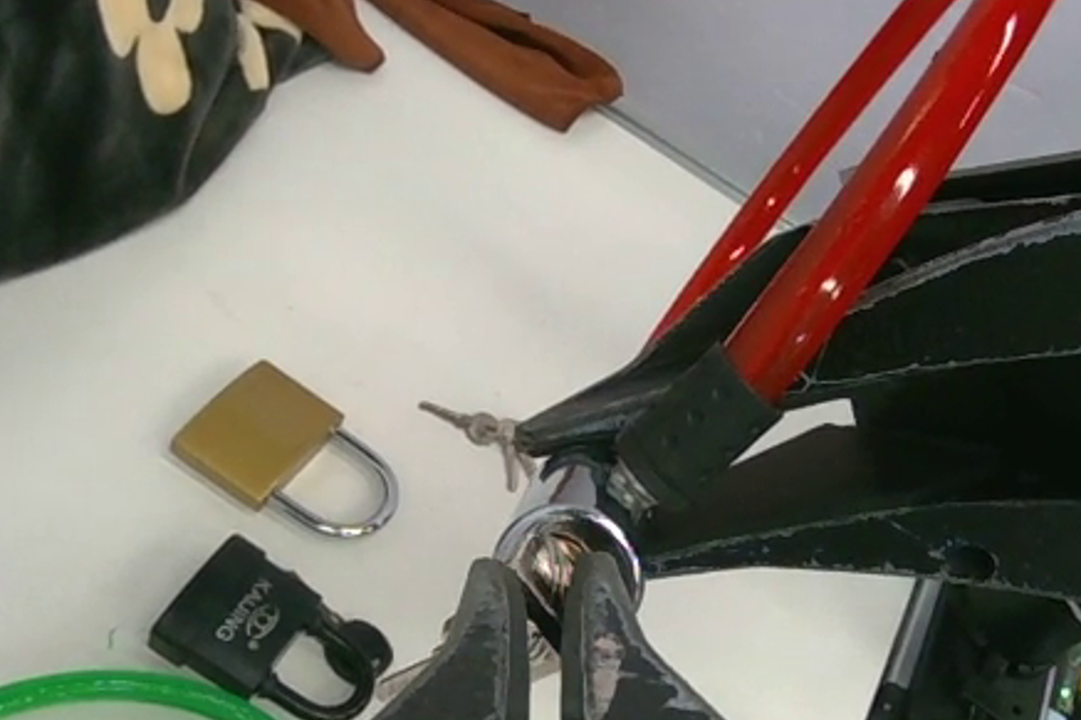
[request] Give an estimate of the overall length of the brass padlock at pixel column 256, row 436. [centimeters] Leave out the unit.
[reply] 9.8
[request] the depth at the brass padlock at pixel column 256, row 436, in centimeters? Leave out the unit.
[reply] 49.9
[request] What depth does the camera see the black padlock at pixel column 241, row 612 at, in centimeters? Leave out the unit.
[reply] 43.4
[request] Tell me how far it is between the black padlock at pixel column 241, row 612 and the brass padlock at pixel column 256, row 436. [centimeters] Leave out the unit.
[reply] 9.7
